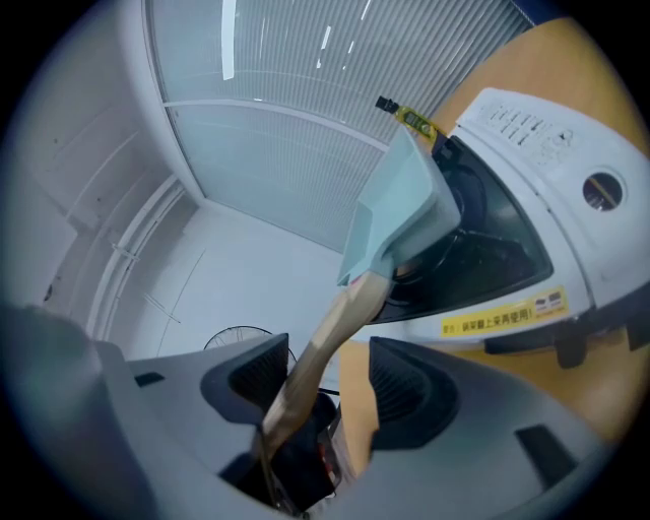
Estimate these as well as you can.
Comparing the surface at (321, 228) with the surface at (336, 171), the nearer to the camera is the surface at (336, 171).
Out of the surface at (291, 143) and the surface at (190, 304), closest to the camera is the surface at (291, 143).
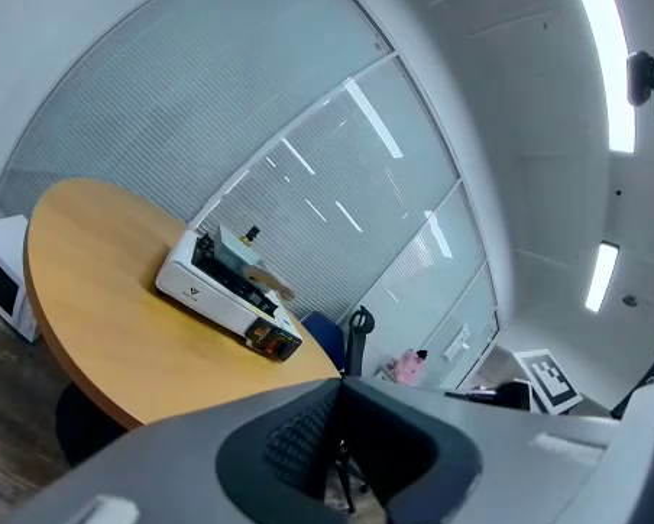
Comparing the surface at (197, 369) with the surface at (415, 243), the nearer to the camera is the surface at (197, 369).
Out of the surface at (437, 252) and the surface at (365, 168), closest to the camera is the surface at (365, 168).
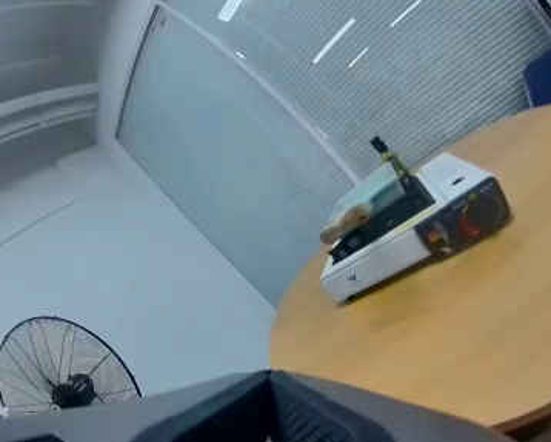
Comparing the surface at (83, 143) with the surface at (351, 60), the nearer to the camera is the surface at (351, 60).
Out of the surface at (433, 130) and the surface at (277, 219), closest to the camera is the surface at (433, 130).
